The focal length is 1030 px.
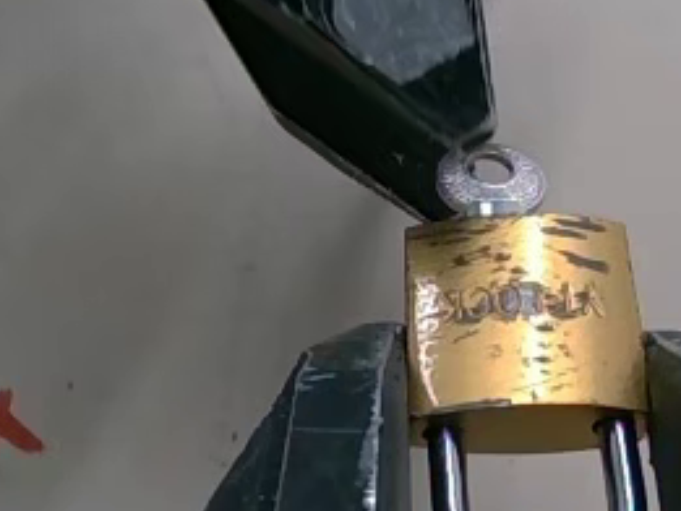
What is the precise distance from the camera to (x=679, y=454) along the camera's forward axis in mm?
89

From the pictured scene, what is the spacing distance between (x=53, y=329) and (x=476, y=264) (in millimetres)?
111

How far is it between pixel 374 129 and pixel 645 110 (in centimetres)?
16.8

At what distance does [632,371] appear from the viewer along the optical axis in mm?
103

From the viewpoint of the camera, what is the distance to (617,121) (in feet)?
0.838

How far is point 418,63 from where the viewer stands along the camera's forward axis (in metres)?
0.110

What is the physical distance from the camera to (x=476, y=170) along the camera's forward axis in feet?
0.379

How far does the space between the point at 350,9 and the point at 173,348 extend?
105mm

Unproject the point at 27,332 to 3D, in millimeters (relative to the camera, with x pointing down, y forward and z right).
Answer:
(14, 195, -57)

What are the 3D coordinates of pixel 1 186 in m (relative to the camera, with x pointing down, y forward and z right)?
(-0.013, 0.214, -0.067)

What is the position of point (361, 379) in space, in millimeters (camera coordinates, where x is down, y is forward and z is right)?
(11, 89, 2)

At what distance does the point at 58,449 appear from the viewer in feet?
0.596

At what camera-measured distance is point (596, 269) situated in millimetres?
107

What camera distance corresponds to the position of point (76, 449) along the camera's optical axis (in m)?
0.182

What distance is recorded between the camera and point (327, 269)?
0.215 metres
